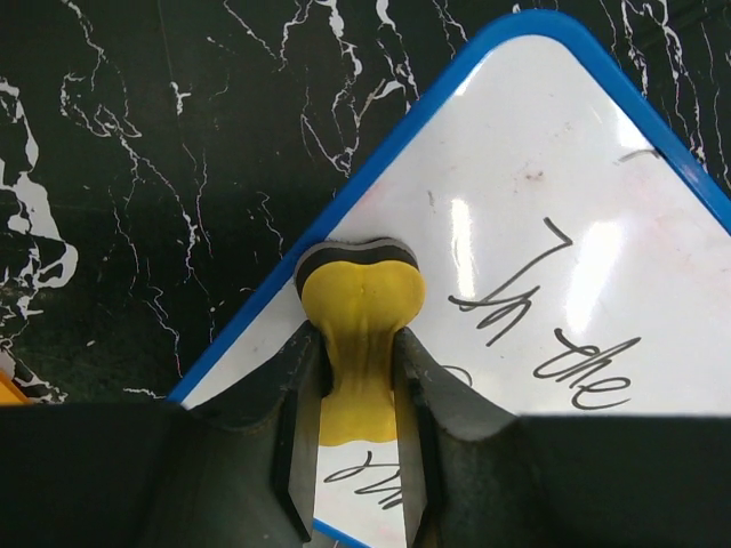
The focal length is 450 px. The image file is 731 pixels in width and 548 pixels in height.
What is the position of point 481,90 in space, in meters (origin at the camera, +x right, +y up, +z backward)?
(0.033, 0.055, -0.130)

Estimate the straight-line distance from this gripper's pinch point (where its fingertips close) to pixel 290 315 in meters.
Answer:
0.03

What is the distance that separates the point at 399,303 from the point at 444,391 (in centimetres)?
4.1

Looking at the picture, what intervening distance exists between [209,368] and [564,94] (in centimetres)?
15.2

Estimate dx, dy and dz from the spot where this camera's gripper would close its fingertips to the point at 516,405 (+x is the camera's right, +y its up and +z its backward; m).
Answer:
(0.061, -0.031, -0.025)

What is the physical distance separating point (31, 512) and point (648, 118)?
0.527 feet

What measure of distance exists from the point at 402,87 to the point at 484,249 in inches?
6.44

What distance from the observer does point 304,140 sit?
0.802 feet

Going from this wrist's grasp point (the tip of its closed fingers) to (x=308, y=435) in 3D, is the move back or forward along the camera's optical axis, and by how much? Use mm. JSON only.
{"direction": "back", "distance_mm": 48}

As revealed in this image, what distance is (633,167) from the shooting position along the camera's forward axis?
13.7 centimetres

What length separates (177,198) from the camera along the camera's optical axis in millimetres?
218

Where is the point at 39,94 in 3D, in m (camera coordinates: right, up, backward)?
(-0.148, 0.083, -0.198)

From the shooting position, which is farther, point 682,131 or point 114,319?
point 682,131

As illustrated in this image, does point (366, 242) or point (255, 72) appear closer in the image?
point (366, 242)

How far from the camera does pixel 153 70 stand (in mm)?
217

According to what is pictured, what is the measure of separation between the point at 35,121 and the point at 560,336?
24.0 centimetres

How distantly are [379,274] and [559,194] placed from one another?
65mm

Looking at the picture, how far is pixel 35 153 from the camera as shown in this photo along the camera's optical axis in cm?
19.6

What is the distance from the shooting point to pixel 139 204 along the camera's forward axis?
8.32 inches

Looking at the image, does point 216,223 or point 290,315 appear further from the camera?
point 216,223

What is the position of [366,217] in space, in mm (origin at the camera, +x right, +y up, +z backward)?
(0, 19, -142)

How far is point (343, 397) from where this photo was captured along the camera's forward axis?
139 mm

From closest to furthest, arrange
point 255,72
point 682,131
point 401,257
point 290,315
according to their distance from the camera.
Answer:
point 401,257, point 290,315, point 255,72, point 682,131

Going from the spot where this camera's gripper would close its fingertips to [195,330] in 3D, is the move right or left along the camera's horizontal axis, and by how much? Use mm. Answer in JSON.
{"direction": "left", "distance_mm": 82}

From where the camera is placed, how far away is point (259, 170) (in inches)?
9.21

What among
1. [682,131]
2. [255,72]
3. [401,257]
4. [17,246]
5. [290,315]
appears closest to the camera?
[401,257]

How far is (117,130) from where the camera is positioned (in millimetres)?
209
